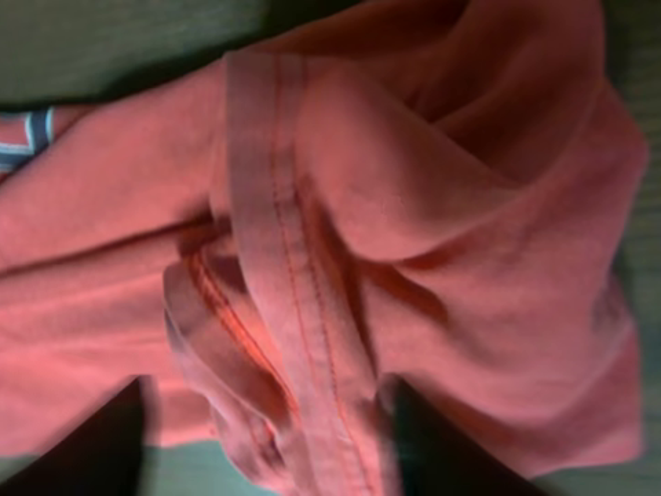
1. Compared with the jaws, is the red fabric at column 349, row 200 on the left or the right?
right
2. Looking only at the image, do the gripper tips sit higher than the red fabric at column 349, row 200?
No
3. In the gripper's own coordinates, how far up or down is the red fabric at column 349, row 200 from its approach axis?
Up by 3.3 cm
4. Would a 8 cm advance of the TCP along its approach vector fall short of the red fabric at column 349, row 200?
No
